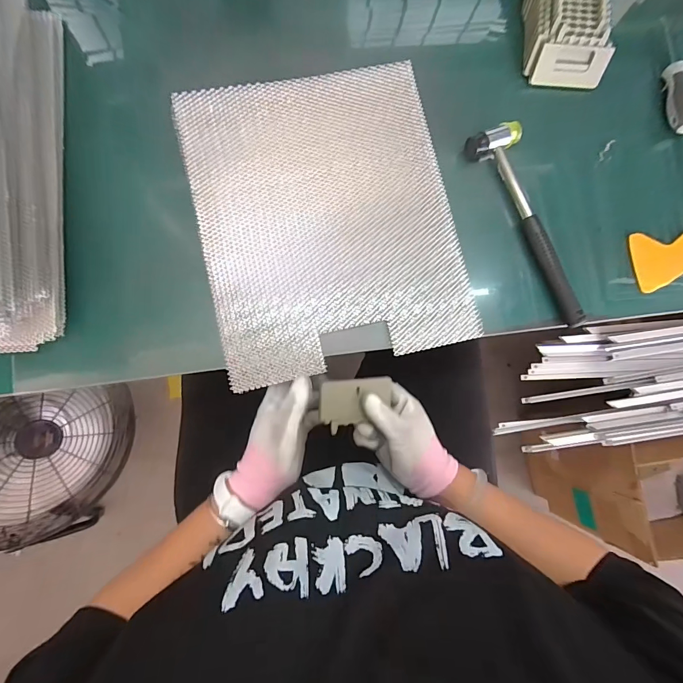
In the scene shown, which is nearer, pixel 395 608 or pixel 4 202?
pixel 395 608

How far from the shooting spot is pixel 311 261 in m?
0.409

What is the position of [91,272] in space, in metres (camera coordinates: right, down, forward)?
(-0.474, -0.131, 0.711)

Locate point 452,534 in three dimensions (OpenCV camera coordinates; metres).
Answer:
(0.083, 0.143, 0.279)

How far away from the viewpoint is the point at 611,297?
2.311 feet

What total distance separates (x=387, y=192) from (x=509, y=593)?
1.249ft

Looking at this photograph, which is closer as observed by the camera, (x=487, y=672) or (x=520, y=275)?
(x=487, y=672)

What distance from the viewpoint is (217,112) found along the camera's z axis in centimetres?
41.4

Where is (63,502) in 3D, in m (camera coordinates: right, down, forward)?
(-0.611, 0.353, 0.826)

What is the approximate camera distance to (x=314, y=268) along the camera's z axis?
16.07 inches

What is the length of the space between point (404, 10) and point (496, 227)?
0.942 m

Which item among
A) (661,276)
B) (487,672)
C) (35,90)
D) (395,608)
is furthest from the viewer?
(661,276)

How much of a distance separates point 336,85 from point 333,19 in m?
0.256

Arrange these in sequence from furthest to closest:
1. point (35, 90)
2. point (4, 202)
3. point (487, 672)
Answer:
1. point (35, 90)
2. point (4, 202)
3. point (487, 672)

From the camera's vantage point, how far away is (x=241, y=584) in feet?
0.815

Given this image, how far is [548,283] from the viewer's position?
1.417 feet

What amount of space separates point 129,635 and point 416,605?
190 mm

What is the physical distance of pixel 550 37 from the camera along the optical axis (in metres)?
0.424

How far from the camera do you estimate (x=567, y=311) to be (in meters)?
0.424

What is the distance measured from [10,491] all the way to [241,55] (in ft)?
2.998

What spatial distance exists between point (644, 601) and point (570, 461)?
2.034 feet

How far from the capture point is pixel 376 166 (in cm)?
42.8

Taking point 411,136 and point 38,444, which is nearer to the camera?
point 411,136
